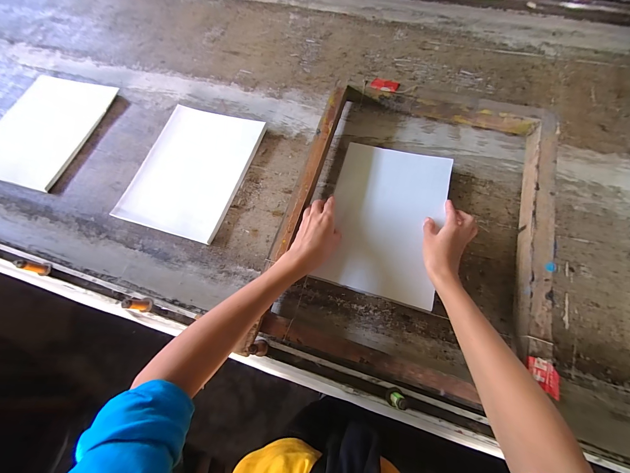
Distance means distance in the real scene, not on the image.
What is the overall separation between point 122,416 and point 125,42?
2.847 feet

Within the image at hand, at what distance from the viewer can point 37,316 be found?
4.248 ft

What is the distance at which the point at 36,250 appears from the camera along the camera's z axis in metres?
0.493

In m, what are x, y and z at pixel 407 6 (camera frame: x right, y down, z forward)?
(0.233, -0.576, 0.674)

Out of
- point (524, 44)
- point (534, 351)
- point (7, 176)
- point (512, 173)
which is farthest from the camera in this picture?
point (524, 44)

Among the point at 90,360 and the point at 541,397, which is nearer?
the point at 541,397

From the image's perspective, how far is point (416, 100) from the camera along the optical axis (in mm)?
511

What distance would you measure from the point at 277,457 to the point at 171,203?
46.0 centimetres

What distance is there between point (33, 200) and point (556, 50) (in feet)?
3.739

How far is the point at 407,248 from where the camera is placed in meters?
0.441

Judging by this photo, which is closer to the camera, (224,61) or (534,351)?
(534,351)

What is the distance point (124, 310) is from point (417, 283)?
466 millimetres

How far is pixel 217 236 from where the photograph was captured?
0.481m

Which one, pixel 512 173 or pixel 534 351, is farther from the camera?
pixel 512 173

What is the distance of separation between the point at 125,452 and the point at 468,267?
18.54 inches

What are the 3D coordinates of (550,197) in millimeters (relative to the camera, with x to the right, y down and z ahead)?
(368, -61, 421)

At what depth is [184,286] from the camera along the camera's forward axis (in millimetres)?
454

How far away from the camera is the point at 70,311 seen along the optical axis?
1.325m

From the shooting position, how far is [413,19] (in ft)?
2.140

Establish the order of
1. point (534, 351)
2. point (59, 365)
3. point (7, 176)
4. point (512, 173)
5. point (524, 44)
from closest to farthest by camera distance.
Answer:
point (534, 351)
point (512, 173)
point (7, 176)
point (524, 44)
point (59, 365)

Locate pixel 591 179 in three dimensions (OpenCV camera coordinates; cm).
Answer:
(49.1, -10.2, 47.7)

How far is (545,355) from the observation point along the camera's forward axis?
0.343 m

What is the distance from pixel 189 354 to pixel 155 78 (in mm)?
663
